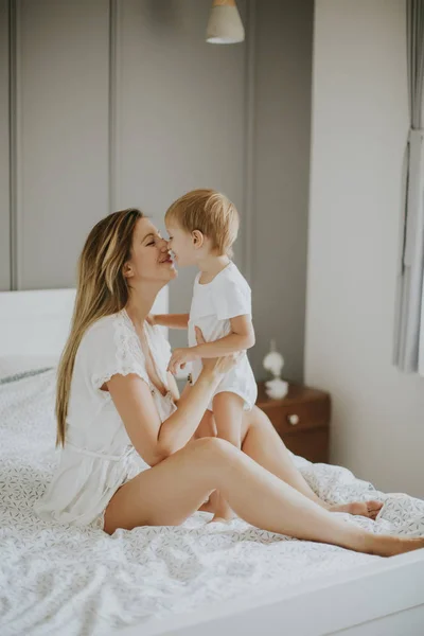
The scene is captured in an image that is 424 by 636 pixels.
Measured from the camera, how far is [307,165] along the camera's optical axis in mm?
3939

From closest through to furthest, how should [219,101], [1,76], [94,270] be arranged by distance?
[94,270] → [1,76] → [219,101]

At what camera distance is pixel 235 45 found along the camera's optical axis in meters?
3.66

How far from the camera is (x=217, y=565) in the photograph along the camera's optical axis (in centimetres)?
177

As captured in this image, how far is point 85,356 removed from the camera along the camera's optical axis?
2096mm

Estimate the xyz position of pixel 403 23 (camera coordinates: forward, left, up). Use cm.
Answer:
(339, -77, 118)

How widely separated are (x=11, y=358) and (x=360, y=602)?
1770 millimetres

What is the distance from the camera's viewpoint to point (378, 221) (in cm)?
358

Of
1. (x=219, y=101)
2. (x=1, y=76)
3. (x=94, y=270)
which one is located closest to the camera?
(x=94, y=270)

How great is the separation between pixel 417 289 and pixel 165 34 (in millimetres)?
1462

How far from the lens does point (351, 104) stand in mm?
3676

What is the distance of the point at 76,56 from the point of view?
327 cm

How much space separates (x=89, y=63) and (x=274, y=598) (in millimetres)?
2444

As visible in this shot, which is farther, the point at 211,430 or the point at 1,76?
the point at 1,76

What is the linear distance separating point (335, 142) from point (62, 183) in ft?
4.15

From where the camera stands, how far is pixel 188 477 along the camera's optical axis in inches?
77.0

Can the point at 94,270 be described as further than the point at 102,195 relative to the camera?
No

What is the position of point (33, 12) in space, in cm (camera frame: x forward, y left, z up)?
(315, 67, 114)

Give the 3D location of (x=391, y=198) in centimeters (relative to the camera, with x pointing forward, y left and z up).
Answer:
(352, -75, 50)

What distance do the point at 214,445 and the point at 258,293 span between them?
6.55ft

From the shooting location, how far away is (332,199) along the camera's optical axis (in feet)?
12.6

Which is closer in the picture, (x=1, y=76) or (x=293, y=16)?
(x=1, y=76)

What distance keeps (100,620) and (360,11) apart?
9.50ft
